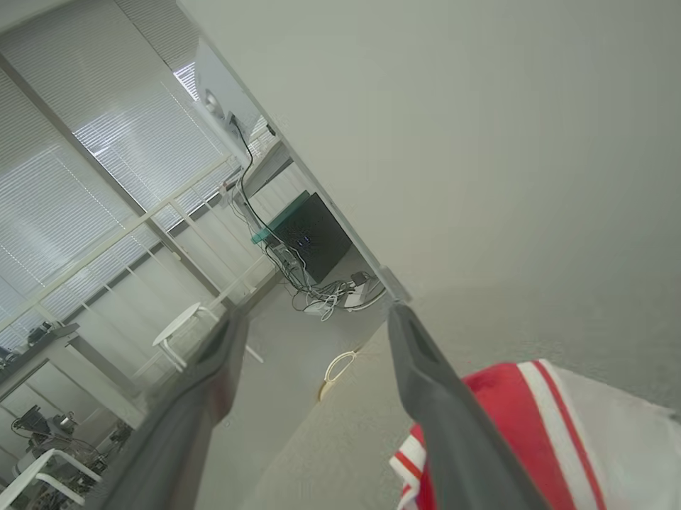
> Which of these is closer to the viewer: the spot at (176, 224) or the spot at (563, 26)?
The spot at (563, 26)
> How far are the spot at (67, 256) and the spot at (563, 26) from each other? (Unit: inches)
122.6 in
> The spot at (603, 41) and the spot at (56, 127): which one is nearer to the camera?
The spot at (603, 41)
> How far from the spot at (603, 41) is the spot at (367, 389)? (Unit: inches)
21.7 in
> The spot at (367, 389) is less than 10 in from camera, true?
No
> what is distance of the spot at (67, 256) to the camera
(Unit: inches)
98.0 in
> does the spot at (668, 195) sit further than 10 in away from the lens
Yes
